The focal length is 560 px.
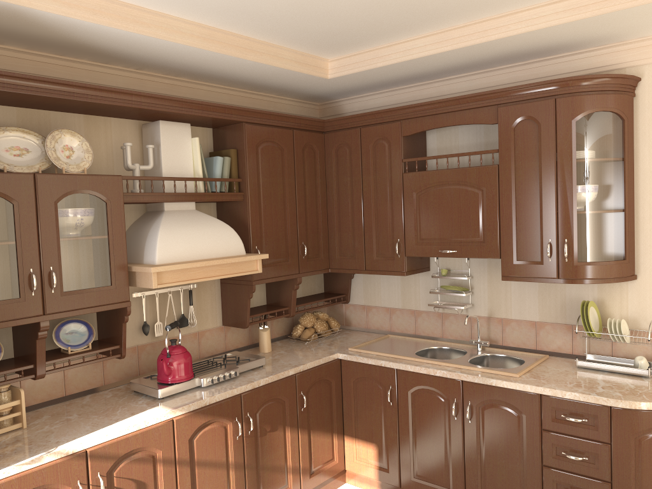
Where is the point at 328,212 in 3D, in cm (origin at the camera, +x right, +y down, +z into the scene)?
(2, -21, 382)

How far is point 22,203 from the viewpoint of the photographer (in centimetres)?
233

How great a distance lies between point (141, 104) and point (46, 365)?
134 centimetres

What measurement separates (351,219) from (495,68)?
1262mm

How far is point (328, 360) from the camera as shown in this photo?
11.1ft

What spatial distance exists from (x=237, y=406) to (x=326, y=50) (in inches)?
77.7

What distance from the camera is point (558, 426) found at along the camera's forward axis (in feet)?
8.66

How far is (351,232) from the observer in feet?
12.2

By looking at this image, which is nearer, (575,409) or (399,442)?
(575,409)

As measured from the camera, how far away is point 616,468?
2.49 meters

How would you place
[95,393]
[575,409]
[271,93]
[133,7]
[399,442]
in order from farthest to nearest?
[271,93]
[399,442]
[95,393]
[575,409]
[133,7]

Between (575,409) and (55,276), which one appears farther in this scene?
(575,409)

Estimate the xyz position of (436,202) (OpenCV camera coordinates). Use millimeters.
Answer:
(645, -247, 3297)

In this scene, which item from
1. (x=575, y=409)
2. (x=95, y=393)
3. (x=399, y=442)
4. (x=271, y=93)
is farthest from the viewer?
(x=271, y=93)

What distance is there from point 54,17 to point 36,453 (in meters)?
1.67

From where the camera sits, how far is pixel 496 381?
2813 millimetres

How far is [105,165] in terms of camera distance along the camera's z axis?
2.92 meters

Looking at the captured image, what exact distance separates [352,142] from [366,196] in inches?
14.3

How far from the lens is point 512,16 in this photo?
2.64 m

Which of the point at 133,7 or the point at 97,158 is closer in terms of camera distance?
the point at 133,7

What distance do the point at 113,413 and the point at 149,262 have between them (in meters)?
0.72

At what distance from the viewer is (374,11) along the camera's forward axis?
2.55 meters

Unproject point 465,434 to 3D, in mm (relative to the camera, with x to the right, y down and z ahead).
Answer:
(730, 993, 2950)
